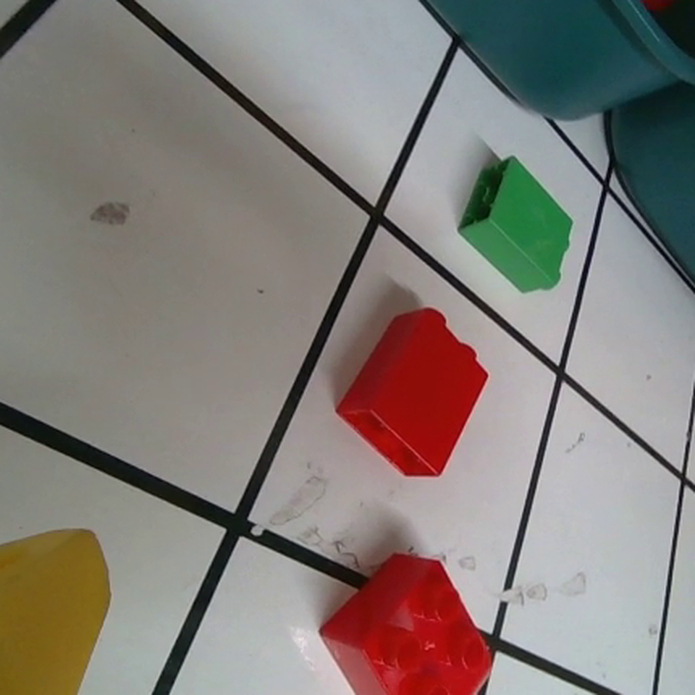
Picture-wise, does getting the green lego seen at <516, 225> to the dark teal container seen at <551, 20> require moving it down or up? up
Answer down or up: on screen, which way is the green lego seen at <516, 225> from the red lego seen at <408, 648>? up
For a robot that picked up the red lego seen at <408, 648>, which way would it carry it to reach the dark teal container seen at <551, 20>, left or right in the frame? right
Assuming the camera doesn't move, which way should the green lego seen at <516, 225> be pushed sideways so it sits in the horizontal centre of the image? left
